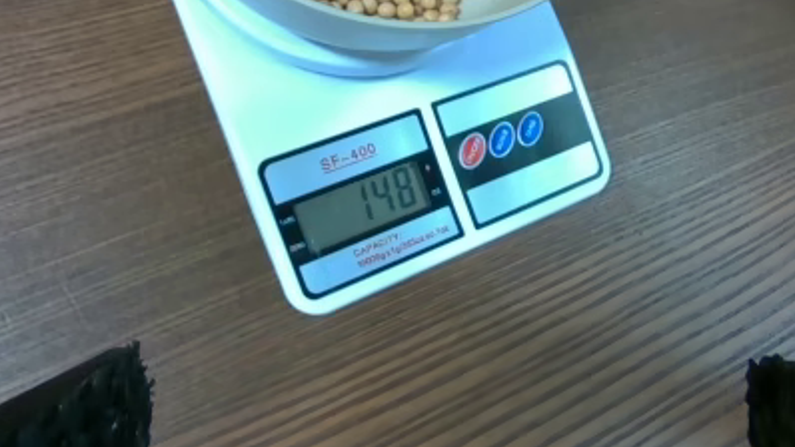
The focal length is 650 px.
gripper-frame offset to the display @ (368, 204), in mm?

left: 38 millimeters, down: 56 millimeters, forward: 150 millimeters

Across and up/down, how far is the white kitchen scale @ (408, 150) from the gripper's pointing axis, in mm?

left: 23 millimeters, down: 40 millimeters

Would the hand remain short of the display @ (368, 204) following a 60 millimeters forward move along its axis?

yes

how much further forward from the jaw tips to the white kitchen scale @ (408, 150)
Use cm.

16.6 centimeters

